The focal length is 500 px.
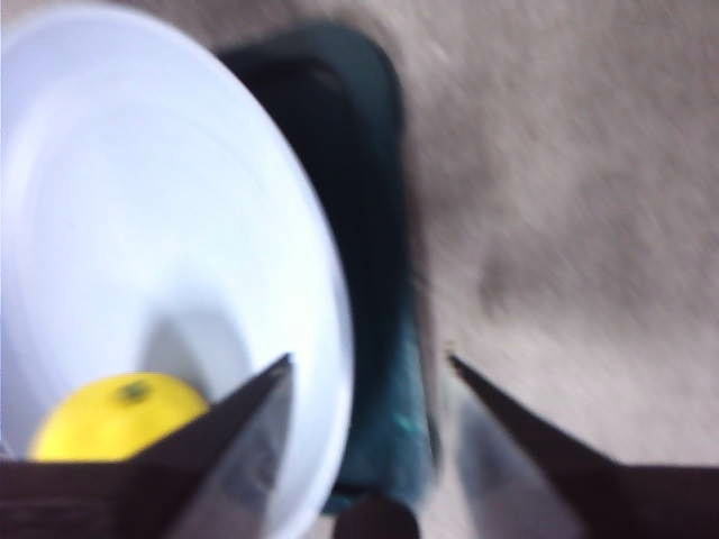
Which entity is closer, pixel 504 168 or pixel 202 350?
pixel 504 168

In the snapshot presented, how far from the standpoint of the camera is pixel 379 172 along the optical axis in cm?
15.3

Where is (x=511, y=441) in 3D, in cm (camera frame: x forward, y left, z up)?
(8.7, -2.4, -3.0)

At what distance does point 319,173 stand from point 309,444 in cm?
8.8

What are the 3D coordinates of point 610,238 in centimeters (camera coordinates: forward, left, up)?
(13.5, -6.4, 0.8)

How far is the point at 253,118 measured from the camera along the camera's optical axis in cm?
14.0

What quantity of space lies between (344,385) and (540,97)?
0.320 ft

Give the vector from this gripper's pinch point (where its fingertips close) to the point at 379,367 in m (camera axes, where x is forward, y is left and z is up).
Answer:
(0.044, -0.003, -0.003)

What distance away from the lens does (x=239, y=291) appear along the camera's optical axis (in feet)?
0.59

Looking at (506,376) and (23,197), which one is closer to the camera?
(506,376)

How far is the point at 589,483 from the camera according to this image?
0.06m

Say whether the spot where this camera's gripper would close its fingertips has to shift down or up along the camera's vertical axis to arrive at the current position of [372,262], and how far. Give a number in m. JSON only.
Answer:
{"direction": "up", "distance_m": 0.031}

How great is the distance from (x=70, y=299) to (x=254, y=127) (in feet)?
0.43

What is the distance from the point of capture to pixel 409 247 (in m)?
0.15

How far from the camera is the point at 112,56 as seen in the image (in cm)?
16.1

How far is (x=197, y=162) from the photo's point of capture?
171 mm

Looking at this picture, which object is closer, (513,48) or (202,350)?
(513,48)

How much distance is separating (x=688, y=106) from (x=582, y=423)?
89 millimetres

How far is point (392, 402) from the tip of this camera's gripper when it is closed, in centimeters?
4.7

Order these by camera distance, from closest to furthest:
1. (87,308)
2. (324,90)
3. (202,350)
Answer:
(324,90), (202,350), (87,308)

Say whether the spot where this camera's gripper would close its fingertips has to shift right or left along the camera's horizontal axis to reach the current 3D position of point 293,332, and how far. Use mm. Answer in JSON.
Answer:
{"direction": "left", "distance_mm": 26}

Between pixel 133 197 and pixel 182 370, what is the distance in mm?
69

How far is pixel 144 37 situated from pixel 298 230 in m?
0.07

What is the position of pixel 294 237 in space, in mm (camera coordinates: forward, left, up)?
(157, 23, 9)

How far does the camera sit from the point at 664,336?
0.440 feet

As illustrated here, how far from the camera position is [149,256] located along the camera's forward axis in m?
0.20

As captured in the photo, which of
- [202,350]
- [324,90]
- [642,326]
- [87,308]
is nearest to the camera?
[642,326]
